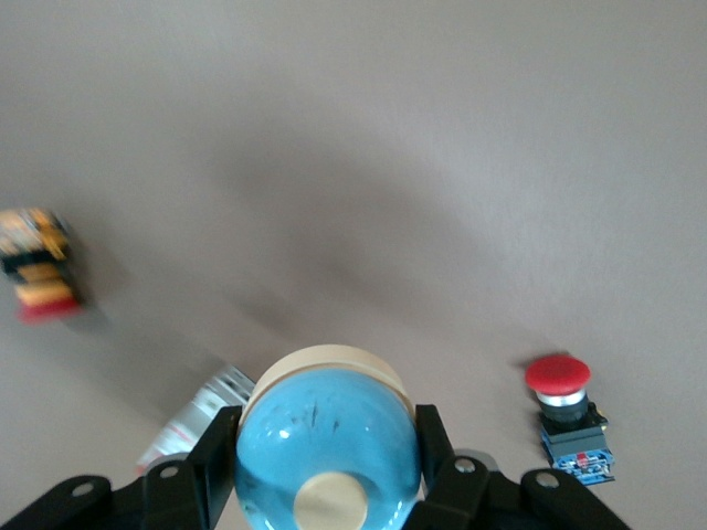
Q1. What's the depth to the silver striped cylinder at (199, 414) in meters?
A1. 0.278 m

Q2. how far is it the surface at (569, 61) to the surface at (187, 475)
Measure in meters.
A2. 0.284 m

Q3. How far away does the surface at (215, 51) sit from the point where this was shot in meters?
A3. 0.280 m

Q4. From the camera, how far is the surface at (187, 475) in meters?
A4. 0.110 m

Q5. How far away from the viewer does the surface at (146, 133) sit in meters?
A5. 0.297 m

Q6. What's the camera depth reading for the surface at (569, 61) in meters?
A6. 0.252 m

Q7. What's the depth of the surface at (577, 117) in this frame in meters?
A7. 0.257 m

